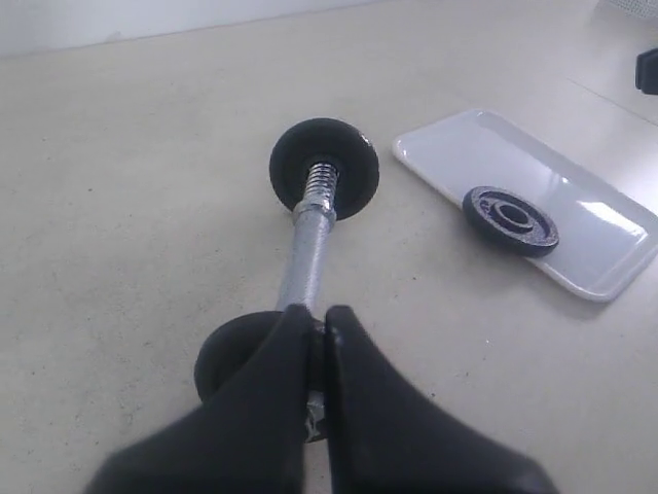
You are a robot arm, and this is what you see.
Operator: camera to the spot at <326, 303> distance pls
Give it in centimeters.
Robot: 36.9 cm.
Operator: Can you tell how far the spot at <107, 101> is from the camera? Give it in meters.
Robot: 0.506 m.
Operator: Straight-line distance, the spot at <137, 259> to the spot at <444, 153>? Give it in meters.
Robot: 0.323 m.
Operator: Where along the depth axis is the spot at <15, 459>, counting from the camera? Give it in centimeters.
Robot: 26.5 cm.
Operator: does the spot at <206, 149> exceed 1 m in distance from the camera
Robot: No.
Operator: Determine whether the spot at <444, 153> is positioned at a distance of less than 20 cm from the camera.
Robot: No.
